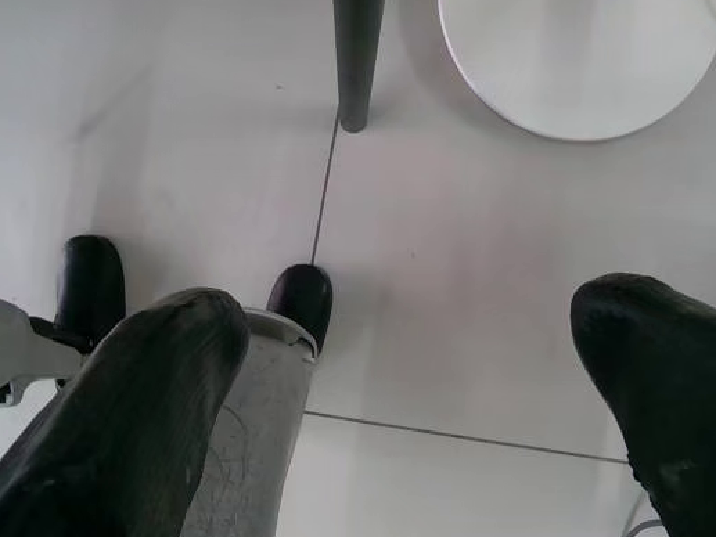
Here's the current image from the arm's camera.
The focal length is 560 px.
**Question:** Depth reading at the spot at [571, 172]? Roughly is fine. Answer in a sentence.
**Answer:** The camera is 645 mm from the spot at [571, 172].

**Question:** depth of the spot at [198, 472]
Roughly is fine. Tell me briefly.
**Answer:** Roughly 88 mm from the viewpoint.

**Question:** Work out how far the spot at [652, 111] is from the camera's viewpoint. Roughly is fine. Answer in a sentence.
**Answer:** I'd say 609 mm.

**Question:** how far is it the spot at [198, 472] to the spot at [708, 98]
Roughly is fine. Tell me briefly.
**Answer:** 748 mm or so.

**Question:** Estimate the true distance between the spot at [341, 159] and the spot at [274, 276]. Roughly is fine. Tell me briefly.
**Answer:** About 154 mm.

